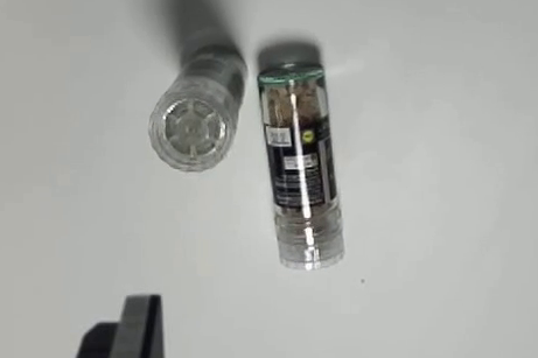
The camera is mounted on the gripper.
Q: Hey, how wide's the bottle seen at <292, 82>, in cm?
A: Close to 4.1 centimeters.
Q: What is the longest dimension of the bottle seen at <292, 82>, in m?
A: My estimate is 0.137 meters.
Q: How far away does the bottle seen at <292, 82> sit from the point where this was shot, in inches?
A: 19.5 inches, roughly.
